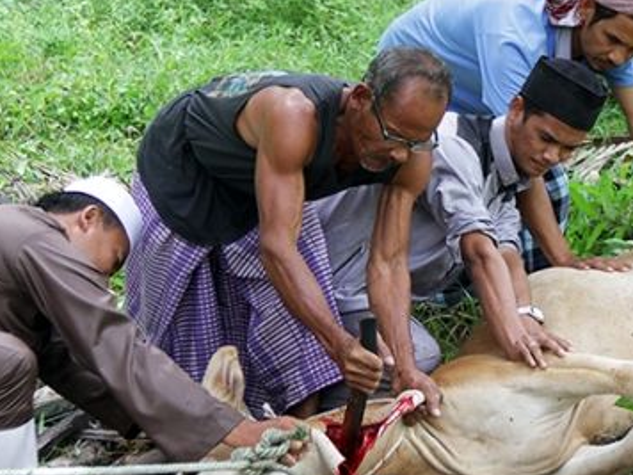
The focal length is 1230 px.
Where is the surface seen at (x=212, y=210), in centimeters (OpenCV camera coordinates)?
(-32, -8, 379)

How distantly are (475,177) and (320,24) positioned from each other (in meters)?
3.87

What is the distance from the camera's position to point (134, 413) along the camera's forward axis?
10.3 feet

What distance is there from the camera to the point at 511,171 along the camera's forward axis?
3.87m

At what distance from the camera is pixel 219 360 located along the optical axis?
361cm

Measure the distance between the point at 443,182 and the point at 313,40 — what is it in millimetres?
3785

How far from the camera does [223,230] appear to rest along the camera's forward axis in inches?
151

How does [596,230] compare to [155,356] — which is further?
[596,230]

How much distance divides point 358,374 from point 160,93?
3.66 m

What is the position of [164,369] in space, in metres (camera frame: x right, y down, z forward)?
(-0.39, 0.34, 3.19)

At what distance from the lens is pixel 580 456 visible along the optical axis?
344 cm

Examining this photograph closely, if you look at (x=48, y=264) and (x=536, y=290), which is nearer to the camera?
(x=48, y=264)

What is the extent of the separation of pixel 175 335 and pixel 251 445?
87 cm

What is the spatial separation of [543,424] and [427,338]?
706 millimetres

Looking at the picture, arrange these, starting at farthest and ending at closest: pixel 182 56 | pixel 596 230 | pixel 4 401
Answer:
1. pixel 182 56
2. pixel 596 230
3. pixel 4 401

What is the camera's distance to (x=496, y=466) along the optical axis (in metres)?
3.40

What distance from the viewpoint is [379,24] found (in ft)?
24.2

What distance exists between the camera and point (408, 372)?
11.4 feet

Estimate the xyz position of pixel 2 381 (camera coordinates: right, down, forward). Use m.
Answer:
(-0.77, 0.36, 3.06)

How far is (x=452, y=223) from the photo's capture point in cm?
376

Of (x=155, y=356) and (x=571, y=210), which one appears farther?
(x=571, y=210)

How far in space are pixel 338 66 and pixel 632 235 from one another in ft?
8.02

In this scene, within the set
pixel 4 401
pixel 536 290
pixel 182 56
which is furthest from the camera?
pixel 182 56
